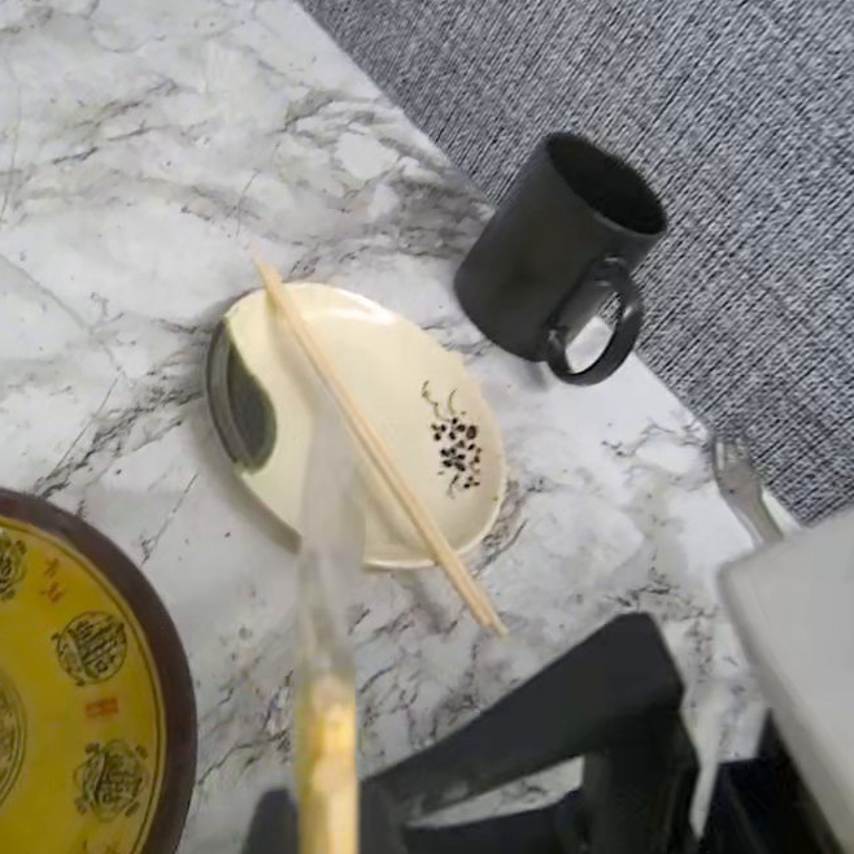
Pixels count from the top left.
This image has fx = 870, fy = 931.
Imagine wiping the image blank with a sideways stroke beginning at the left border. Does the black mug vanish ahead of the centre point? No
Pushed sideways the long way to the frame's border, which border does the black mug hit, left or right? Left
